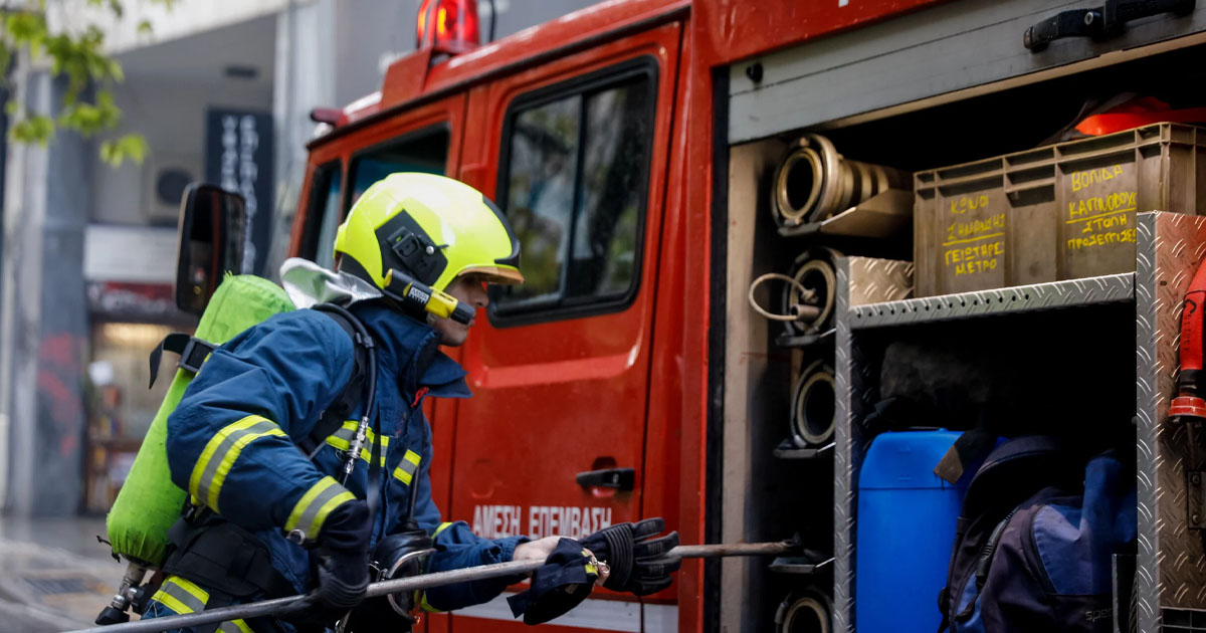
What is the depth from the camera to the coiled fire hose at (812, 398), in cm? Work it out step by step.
Edges: (817, 360), (815, 448)
True span across the line of sight ≈ 23.0 cm
Span in the image = √((817 - 815)² + (448 - 360)²) = 88 px
Focal length ≈ 1360 px
Distance from the camera = focal length × true span / span in the image = 1360 × 23.0 / 88 = 355.5 cm
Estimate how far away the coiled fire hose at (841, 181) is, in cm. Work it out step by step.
Edges: (776, 222), (910, 173)
True span across the line of sight ≈ 37.8 cm
Span in the image = √((910 - 776)² + (222 - 173)²) = 143 px
Distance from the camera = focal length × true span / span in the image = 1360 × 37.8 / 143 = 359.5 cm
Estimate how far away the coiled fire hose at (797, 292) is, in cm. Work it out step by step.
Edges: (746, 293), (836, 293)
True span across the line of sight ≈ 23.6 cm
Span in the image = 836 - 746 = 90 px
Distance from the camera = focal length × true span / span in the image = 1360 × 23.6 / 90 = 356.6 cm
